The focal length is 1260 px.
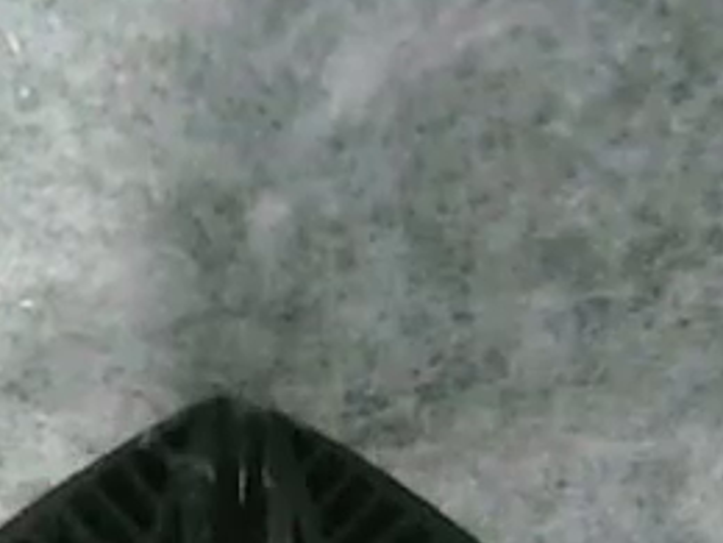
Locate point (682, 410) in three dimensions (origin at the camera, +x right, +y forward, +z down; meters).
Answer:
(0.030, 0.120, 0.013)

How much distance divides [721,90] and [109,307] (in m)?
0.058

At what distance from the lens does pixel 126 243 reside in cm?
11.4

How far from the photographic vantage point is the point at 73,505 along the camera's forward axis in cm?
10.5

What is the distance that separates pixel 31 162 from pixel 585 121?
49mm

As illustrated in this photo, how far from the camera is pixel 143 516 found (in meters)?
0.108

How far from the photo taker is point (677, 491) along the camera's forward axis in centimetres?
12.3

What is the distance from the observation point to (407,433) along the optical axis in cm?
12.0

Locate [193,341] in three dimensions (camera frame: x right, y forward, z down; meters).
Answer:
(-0.016, 0.117, 0.007)

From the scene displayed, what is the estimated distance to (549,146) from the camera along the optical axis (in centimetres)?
11.1

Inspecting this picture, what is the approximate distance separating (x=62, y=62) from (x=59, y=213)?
1.4 cm

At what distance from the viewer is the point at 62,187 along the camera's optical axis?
0.113 meters

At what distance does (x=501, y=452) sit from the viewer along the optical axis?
121 mm

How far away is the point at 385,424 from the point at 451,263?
0.057 ft

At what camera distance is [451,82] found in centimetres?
10.9

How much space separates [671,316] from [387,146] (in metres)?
0.030

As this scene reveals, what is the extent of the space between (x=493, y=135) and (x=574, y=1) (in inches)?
0.52

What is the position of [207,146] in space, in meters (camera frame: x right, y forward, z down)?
(-0.014, 0.111, -0.011)
